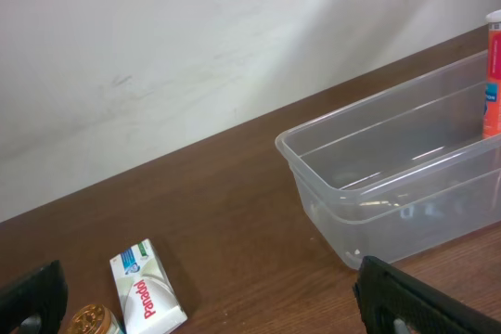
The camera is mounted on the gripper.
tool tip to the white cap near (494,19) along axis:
25.8 centimeters
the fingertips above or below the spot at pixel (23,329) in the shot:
above
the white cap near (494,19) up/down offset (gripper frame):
7.4 centimeters up
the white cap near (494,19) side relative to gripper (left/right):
right
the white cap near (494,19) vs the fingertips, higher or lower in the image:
higher
